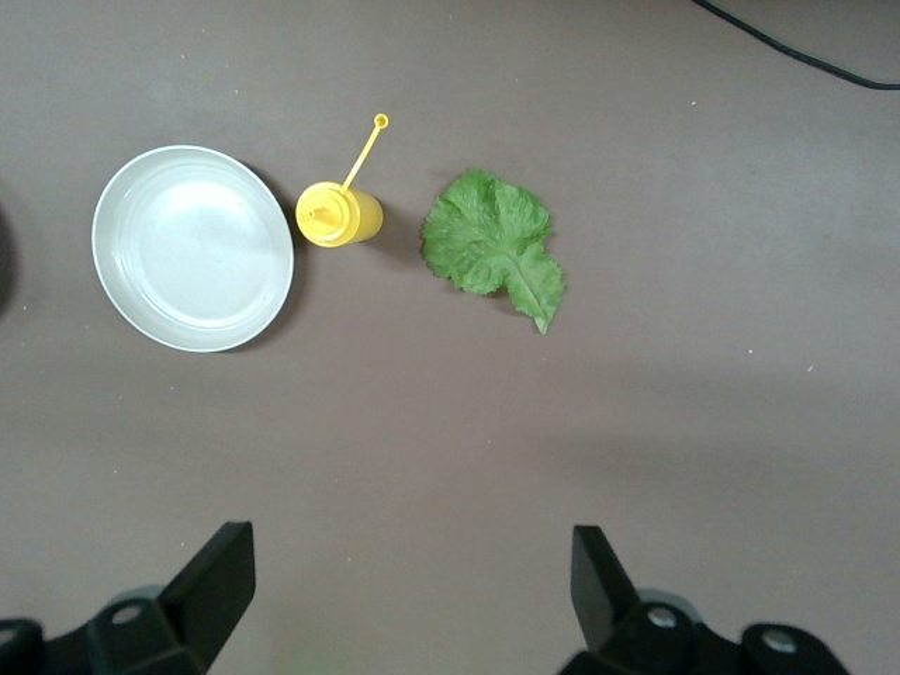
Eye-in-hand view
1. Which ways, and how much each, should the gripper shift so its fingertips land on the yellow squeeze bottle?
7.1 cm left, then 12.2 cm up, then 24.1 cm forward
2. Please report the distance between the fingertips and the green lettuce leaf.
39.4 cm
